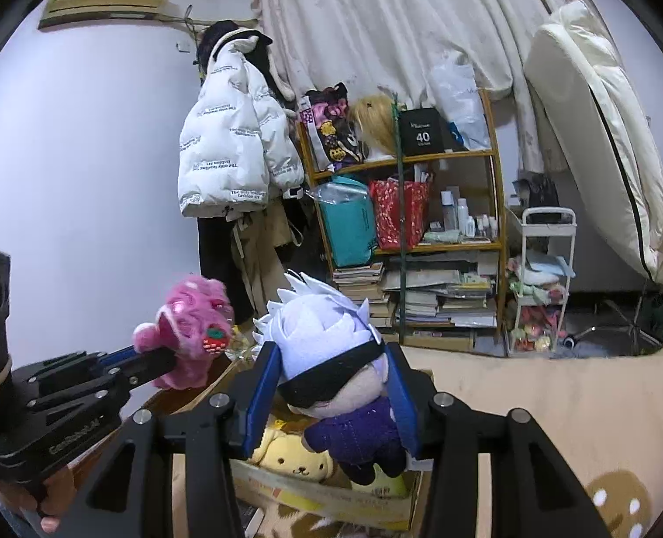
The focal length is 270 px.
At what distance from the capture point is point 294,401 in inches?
4.13

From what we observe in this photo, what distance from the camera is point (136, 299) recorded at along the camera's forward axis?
90.0 cm

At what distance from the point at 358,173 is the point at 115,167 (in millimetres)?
1007

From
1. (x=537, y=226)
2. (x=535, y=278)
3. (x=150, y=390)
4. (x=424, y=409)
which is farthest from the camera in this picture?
(x=150, y=390)

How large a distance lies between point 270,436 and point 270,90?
1.079 m

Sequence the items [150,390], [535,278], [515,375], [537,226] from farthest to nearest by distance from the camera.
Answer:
[150,390] → [535,278] → [537,226] → [515,375]

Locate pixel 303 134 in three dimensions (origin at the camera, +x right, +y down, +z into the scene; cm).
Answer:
(-10.2, -50.3, 91.2)

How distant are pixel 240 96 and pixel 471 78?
79.4 centimetres

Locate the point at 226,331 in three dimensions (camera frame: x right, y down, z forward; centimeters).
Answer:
(-6.4, 3.8, 15.4)

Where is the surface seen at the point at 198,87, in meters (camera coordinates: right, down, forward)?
(-0.711, -0.990, 1.078)

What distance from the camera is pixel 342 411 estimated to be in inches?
4.22

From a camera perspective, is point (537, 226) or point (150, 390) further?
point (150, 390)

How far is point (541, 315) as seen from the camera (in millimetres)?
879

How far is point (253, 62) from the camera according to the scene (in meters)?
0.852

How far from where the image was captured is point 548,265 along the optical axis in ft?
2.298

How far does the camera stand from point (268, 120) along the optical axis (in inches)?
32.13

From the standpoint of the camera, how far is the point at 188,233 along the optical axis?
1108 mm

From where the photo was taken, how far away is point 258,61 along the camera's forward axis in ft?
2.858

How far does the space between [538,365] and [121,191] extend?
1.394 meters

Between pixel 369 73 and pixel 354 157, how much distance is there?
1.370ft

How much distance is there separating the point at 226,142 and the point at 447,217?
81.1 centimetres

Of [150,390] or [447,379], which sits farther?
[150,390]

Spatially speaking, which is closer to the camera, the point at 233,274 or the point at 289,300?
the point at 289,300
